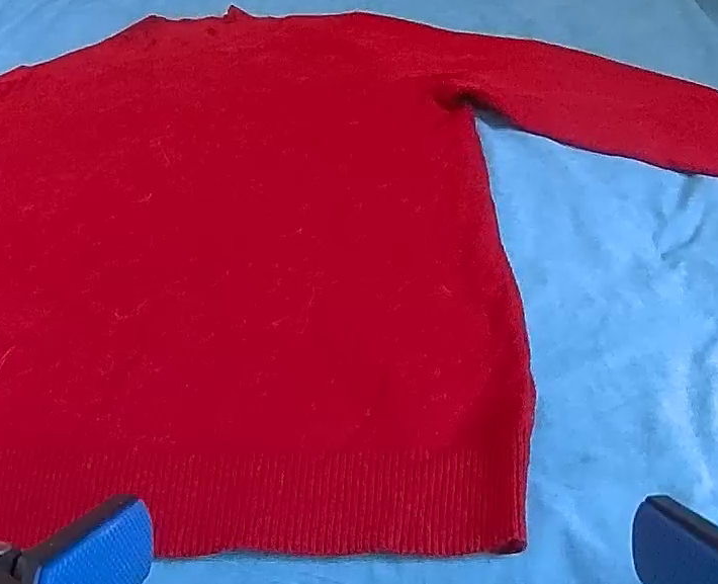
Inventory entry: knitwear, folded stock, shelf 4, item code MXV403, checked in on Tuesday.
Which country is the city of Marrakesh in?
Morocco

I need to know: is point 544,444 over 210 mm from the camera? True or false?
true

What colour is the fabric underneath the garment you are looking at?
The fabric underneath is light blue.

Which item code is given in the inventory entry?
MXV403

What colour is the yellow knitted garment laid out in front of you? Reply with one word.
Red

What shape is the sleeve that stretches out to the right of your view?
Long and tapering

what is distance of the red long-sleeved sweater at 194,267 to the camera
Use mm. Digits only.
413

